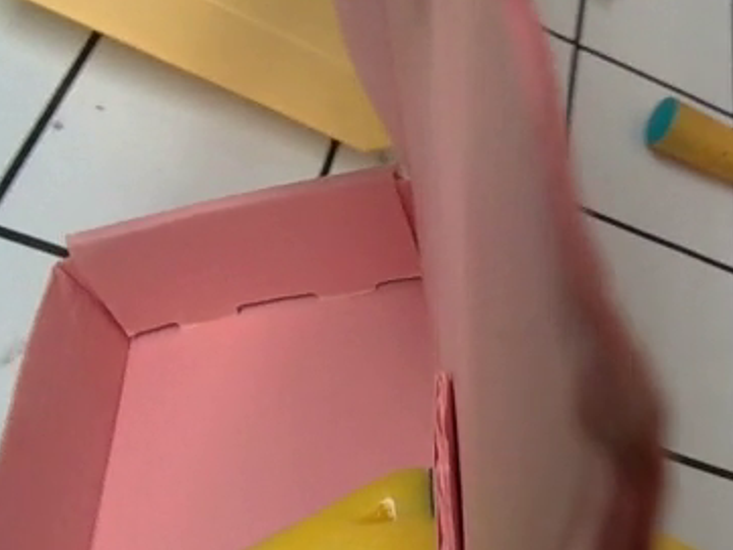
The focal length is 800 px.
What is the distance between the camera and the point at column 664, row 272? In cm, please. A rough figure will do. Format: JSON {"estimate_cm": 35}
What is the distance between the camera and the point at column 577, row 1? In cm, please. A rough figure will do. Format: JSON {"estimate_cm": 41}
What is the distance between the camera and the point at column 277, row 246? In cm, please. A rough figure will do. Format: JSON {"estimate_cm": 24}
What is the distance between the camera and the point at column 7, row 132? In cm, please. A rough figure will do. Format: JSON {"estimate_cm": 29}
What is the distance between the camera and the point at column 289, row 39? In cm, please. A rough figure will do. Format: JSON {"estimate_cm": 33}
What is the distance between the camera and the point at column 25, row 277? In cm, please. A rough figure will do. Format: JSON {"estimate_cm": 27}
